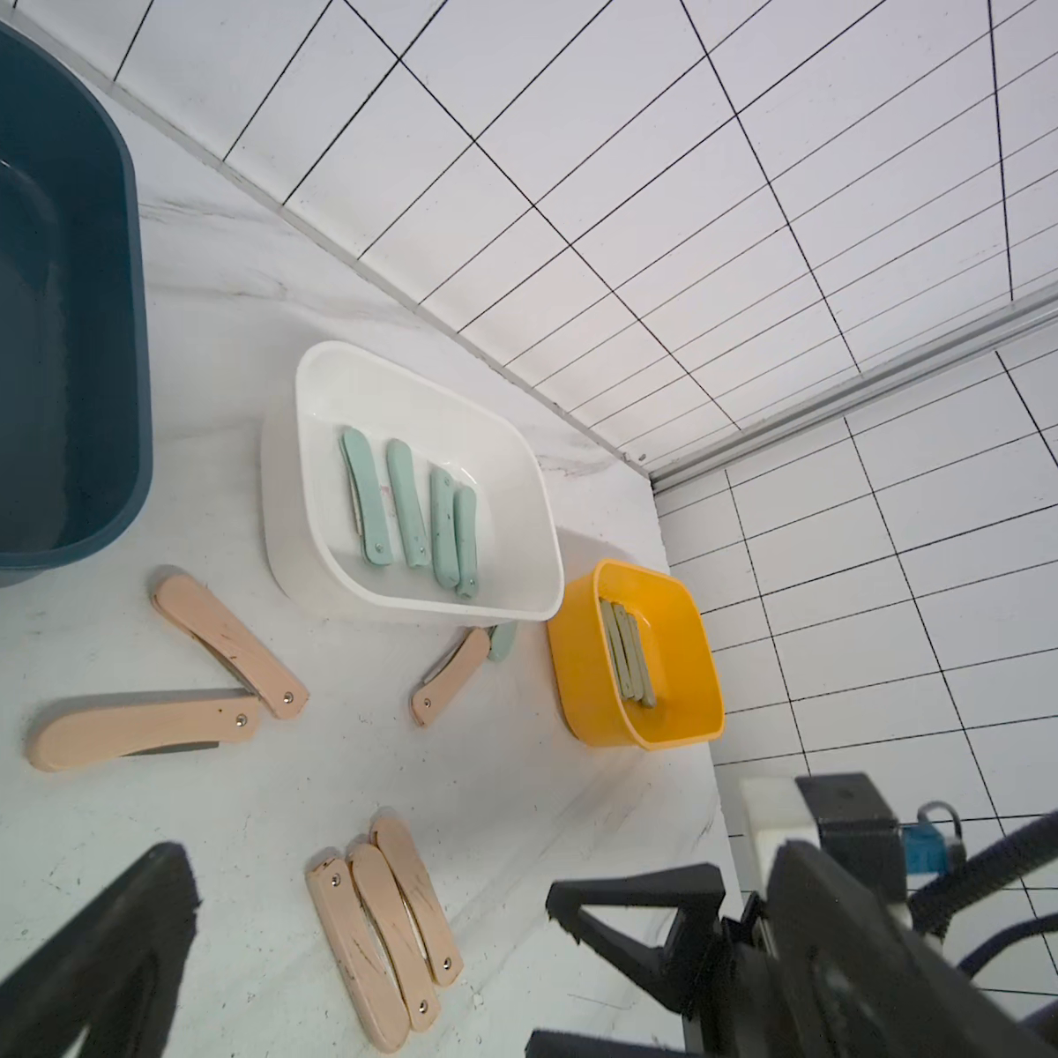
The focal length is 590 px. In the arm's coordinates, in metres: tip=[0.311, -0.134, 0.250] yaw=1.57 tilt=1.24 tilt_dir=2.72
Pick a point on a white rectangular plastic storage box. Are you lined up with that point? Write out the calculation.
White rectangular plastic storage box: pixel (353, 387)
Going straight down, the gripper lands at: (2, 911)
Offset right in the picture ≈ 0.091 m
Offset up in the picture ≈ 0.292 m
Picture right, in the arm's axes = (cos(yaw), sin(yaw)) = (cos(1.57), sin(1.57)) = (0.001, 1.000)
Picture up, in the arm's axes = (-sin(yaw), cos(yaw)) = (-1.000, 0.001)
Move = offset right × picture right + offset up × picture up = 0.091 × (0.001, 1.000) + 0.292 × (-1.000, 0.001) = (-0.292, 0.091) m
New position = tip + move = (0.311, -0.134) + (-0.292, 0.091) = (0.019, -0.043) m
Distance to move = √((-0.292)² + 0.091²) = 0.306 m
Lined up (within 0.02 m)? 0.306 ≥ 0.02, so no
